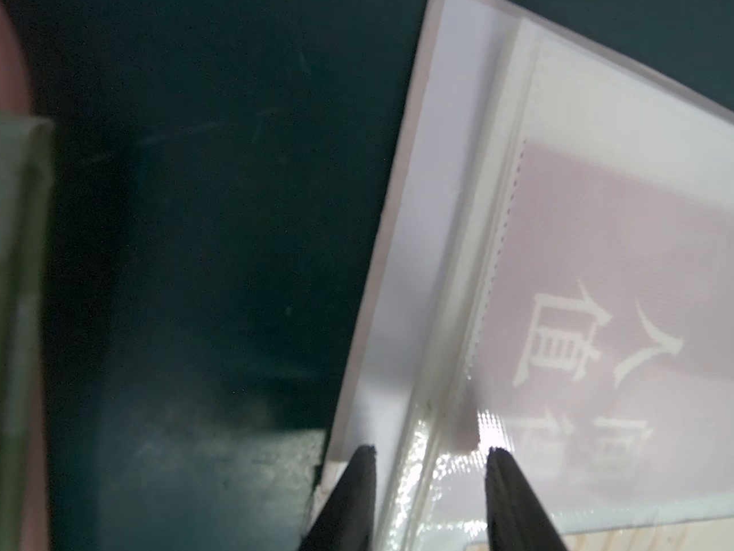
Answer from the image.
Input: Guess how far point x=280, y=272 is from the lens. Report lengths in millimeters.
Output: 92 mm.
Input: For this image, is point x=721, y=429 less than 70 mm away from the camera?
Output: No.
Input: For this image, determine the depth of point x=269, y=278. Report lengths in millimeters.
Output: 92 mm.
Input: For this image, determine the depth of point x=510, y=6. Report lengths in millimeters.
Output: 80 mm.
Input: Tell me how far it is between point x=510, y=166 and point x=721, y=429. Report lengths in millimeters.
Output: 122 mm.
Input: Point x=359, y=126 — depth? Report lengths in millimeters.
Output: 85 mm.
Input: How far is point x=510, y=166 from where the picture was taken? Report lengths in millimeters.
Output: 88 mm.
